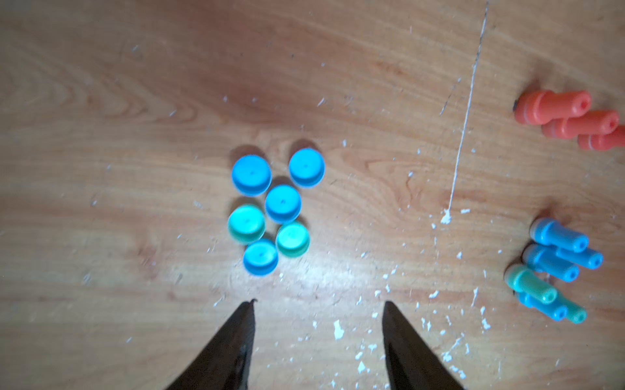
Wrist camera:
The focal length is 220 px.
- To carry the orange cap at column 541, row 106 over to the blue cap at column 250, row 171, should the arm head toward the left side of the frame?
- yes
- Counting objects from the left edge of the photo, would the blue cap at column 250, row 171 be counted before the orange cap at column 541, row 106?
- yes
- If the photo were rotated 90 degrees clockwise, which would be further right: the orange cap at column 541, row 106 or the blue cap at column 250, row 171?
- the orange cap
